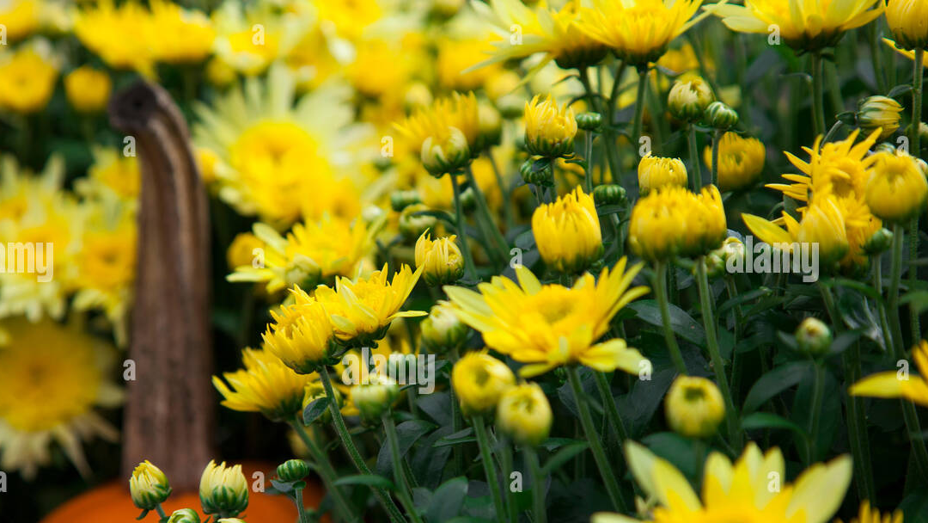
longest extent of the pumpkin stem at x=166, y=296 - 7 inches
measured depth of the pumpkin stem at x=166, y=296 - 22 inches
